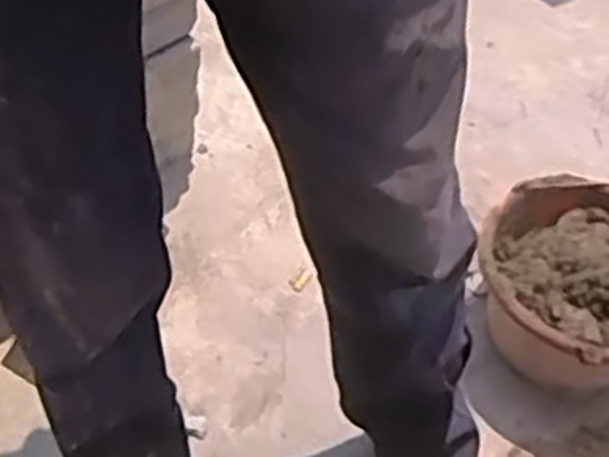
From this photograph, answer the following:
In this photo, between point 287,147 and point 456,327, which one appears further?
point 456,327

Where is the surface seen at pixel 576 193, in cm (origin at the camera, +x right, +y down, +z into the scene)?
(30.9, -4.5, 120.6)

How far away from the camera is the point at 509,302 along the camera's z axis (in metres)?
1.08

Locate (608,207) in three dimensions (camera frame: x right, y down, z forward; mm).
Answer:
(337, -28, 1186)

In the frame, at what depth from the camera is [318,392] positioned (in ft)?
3.75

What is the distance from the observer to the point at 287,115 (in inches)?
28.61

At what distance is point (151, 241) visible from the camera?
0.70 metres

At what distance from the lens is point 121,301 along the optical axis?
0.68 meters

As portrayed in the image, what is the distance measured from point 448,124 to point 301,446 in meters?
0.53

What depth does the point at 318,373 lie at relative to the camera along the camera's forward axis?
1.16 metres

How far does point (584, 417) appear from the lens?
1172mm

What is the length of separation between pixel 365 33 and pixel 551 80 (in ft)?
3.15

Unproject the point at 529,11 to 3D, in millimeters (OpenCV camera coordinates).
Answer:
(349, -348, 1604)

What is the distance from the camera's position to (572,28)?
1586mm

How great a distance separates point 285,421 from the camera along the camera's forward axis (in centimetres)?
112.4

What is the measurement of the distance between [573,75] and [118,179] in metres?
1.04

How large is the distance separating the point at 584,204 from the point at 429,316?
0.43m

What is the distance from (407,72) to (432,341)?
0.29m

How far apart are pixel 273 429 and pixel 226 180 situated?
1.176 feet
